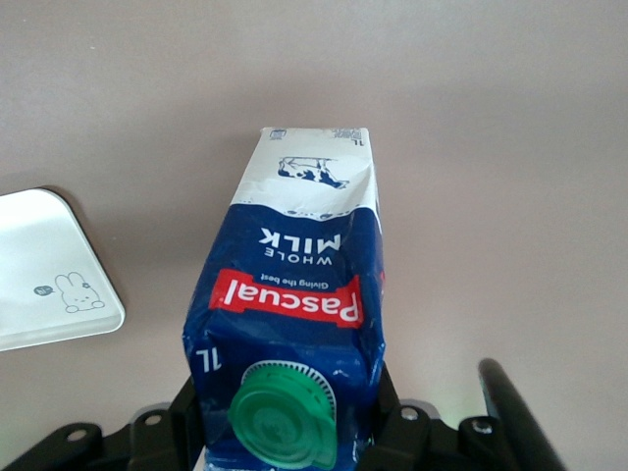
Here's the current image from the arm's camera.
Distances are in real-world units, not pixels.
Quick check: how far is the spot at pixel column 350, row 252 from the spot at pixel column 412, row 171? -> 31.3 centimeters.
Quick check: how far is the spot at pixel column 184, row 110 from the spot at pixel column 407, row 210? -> 27.8 centimeters.
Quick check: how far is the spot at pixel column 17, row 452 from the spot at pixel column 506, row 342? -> 86.8 centimeters.
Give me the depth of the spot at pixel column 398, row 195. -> 45.0 centimeters.
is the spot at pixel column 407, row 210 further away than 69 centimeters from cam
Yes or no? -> No.
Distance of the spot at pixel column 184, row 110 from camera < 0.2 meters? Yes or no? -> No.
